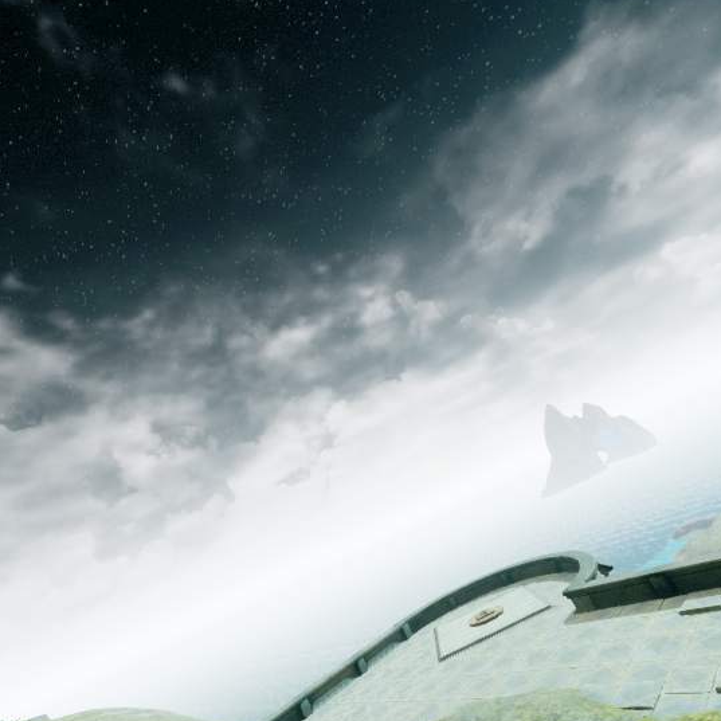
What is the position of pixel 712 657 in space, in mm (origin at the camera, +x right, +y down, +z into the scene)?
(8911, 7569, 10566)

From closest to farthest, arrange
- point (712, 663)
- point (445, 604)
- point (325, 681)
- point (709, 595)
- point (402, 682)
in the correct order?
1. point (712, 663)
2. point (709, 595)
3. point (402, 682)
4. point (325, 681)
5. point (445, 604)

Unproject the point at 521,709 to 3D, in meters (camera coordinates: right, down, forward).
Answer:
(4.31, 9.38, 11.15)

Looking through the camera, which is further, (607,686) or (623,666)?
(623,666)

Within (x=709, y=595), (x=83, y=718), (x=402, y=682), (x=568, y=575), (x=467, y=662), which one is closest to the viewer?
(x=709, y=595)

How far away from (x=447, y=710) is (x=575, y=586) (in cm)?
725

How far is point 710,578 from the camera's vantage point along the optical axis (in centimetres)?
1400

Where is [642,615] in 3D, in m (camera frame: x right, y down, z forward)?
(9.69, 8.84, 14.40)

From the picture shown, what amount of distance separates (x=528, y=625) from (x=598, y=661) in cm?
594

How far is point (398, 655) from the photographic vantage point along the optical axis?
2261 centimetres

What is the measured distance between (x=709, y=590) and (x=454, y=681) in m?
9.52

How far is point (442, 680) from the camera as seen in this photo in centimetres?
1684

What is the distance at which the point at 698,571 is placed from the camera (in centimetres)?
1417

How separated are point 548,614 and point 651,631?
6084 mm

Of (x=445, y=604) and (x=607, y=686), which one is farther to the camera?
(x=445, y=604)

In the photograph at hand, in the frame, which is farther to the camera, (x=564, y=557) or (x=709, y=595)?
(x=564, y=557)

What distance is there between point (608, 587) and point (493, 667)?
5386mm

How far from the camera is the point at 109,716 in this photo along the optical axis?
14333 millimetres

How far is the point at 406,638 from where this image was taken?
24.8 m

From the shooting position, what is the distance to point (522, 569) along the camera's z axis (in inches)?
1020

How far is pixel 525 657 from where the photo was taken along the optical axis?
15414 mm

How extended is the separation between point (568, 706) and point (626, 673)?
246cm

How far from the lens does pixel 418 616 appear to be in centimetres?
2605
